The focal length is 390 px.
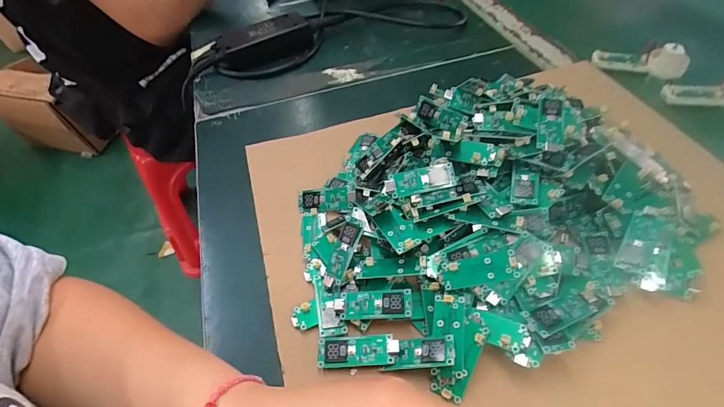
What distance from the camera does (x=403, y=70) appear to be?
46.9 cm

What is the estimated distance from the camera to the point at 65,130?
1360 millimetres

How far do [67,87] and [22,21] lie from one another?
0.128 metres

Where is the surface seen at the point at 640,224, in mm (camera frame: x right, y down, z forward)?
(198, 15, 280)

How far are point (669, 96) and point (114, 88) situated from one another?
2.782 feet

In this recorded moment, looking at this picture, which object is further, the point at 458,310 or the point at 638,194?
the point at 638,194

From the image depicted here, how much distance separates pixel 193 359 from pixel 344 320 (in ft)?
0.311

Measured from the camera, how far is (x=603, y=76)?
1.514 feet

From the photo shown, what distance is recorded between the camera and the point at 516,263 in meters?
0.249

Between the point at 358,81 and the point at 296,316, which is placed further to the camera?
the point at 358,81

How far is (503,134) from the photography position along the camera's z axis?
303 millimetres

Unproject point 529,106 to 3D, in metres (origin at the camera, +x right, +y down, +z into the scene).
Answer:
(0.130, -0.075, 0.306)

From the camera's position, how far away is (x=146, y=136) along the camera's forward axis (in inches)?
31.55

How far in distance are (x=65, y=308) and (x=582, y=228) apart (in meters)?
0.362

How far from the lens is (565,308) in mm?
245

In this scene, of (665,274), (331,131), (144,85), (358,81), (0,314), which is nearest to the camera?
(0,314)

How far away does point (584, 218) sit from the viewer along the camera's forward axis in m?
0.305

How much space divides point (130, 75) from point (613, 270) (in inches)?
31.37

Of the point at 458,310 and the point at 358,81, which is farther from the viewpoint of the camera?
the point at 358,81

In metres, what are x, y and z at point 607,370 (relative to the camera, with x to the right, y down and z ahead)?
(0.149, 0.102, 0.240)

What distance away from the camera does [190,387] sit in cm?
19.6

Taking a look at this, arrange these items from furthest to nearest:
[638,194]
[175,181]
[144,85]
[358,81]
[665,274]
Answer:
[175,181] → [144,85] → [358,81] → [638,194] → [665,274]

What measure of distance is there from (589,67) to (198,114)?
0.447 m
